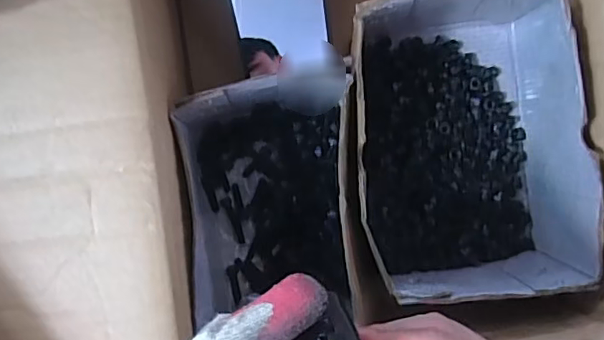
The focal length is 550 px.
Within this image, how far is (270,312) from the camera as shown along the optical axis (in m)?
0.226

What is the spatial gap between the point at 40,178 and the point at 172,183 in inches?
3.16

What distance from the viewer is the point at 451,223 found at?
448 millimetres

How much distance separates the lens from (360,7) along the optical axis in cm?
36.9

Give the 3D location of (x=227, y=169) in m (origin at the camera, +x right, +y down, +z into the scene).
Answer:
(-0.063, 0.000, 0.459)

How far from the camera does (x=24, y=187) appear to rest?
337 mm

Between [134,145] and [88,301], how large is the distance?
10.1 centimetres

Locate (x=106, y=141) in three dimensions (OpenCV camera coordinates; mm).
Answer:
(-120, -17, 332)

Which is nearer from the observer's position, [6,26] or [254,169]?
[6,26]

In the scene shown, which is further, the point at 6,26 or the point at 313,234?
the point at 313,234

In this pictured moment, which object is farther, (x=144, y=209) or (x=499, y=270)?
(x=499, y=270)

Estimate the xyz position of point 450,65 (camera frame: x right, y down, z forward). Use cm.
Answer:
(12.0, -8.4, 44.7)

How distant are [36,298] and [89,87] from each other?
0.136m

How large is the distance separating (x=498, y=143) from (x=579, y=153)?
8.5 centimetres

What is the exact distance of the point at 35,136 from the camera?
33.2cm

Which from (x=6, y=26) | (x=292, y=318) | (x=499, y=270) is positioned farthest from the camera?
(x=499, y=270)

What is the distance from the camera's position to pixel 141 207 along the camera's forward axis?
33.2cm

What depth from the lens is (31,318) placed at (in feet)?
1.118

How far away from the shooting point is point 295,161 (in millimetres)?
454

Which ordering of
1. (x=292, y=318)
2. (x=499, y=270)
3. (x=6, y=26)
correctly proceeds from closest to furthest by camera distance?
(x=292, y=318), (x=6, y=26), (x=499, y=270)

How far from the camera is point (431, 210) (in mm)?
446

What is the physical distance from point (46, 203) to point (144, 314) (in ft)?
0.303

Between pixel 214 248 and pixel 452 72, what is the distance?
24.0 cm
